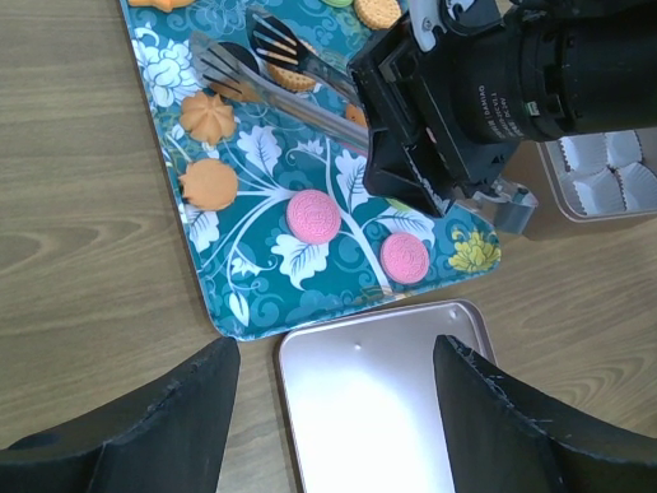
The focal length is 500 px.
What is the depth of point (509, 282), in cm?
46.4
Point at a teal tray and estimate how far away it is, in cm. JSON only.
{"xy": [266, 282], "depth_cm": 36.9}
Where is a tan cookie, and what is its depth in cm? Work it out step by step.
Location: (206, 119)
Opposite edges: (187, 98), (225, 135)
Size in the image = sqrt((225 - 187)^2 + (135 - 98)^2) = 53 px
Physical size ≈ 4.0 cm
Distance from the camera = focal length * physical size / size in the image = 500 * 4.0 / 53 = 37.7 cm
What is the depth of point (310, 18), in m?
0.446
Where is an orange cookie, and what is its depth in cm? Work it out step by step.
Location: (210, 180)
Opposite edges: (187, 167), (231, 202)
Size in the image = sqrt((231 - 187)^2 + (202 - 167)^2) = 56 px
Physical size ≈ 3.9 cm
Distance from the camera = focal length * physical size / size in the image = 500 * 3.9 / 56 = 34.8 cm
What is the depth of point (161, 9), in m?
0.385
